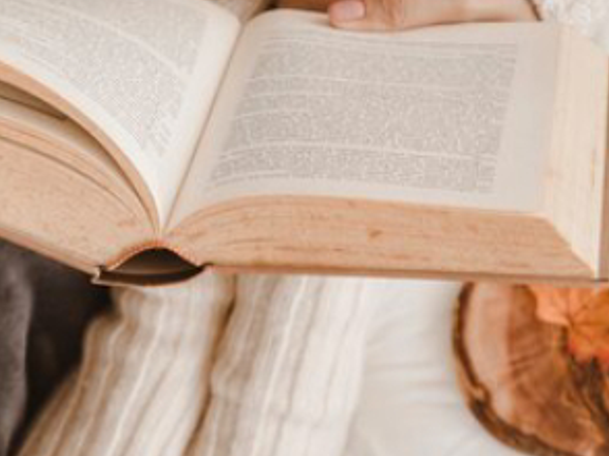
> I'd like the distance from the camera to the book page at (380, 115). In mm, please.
~675 mm.
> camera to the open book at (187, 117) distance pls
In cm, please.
~69 cm.
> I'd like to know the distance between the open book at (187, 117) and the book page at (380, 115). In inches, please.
~3 in.
